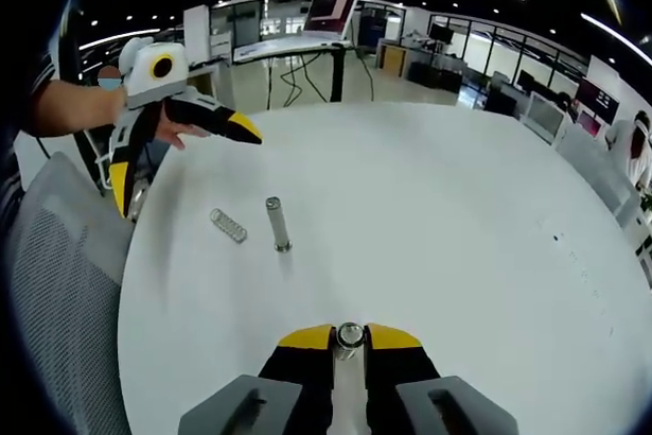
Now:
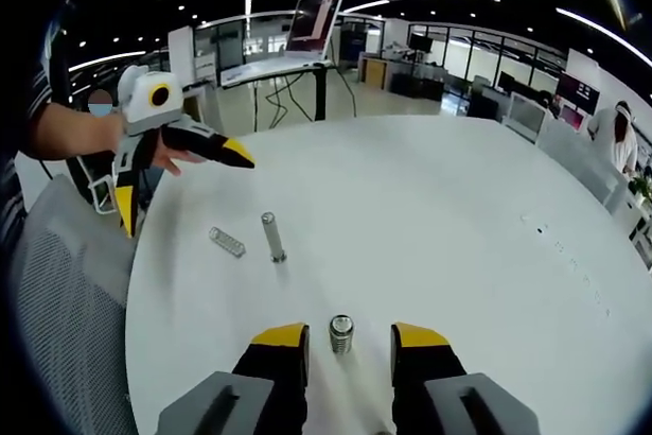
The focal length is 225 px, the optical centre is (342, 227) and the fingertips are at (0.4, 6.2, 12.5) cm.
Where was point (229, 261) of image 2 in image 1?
[230, 247]
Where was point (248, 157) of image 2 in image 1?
[255, 132]
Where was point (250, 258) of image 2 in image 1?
[252, 244]
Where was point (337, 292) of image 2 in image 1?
[342, 287]
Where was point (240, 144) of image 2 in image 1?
[247, 119]
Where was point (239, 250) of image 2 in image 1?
[240, 235]
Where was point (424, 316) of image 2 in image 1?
[425, 319]
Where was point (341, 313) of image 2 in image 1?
[349, 319]
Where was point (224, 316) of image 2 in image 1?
[221, 306]
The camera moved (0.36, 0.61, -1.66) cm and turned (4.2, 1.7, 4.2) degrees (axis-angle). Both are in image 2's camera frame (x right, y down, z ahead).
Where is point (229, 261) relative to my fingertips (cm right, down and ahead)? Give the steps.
Same point in image 1: (230, 247)
Lens distortion: too large to triangulate
Estimated depth ≈ 21.6 cm
Right of the camera ≈ -12.0 cm
Down from the camera ≈ 3.6 cm
From the fingertips = (right, down, depth) - fingertips = (-12.0, 3.6, 21.6) - (0.4, 6.2, 12.5) = (-12.4, -2.6, 9.1) cm
If I closed now, would that point be between the fingertips? no
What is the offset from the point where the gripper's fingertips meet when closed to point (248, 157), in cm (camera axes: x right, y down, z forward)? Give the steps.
Same point in image 1: (255, 132)
Lens distortion: too large to triangulate
Estimated depth ≈ 24.0 cm
Right of the camera ≈ -11.1 cm
Down from the camera ≈ -8.3 cm
From the fingertips = (right, down, depth) - fingertips = (-11.1, -8.3, 24.0) - (0.4, 6.2, 12.5) = (-11.5, -14.5, 11.5) cm
If I closed now, would that point be between the fingertips? no
